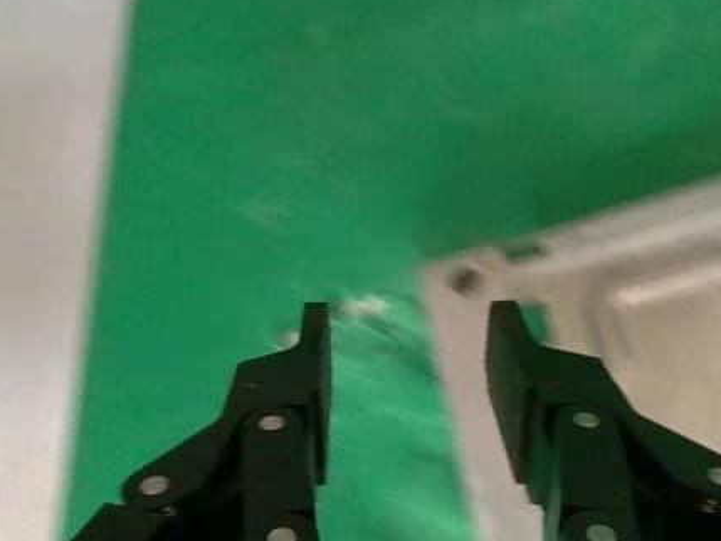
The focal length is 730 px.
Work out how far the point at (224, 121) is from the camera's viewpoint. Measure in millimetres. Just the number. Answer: 275
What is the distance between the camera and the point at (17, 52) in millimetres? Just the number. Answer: 504
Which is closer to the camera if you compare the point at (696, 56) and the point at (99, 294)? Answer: point at (696, 56)
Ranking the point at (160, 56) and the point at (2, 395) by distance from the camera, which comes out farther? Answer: point at (2, 395)
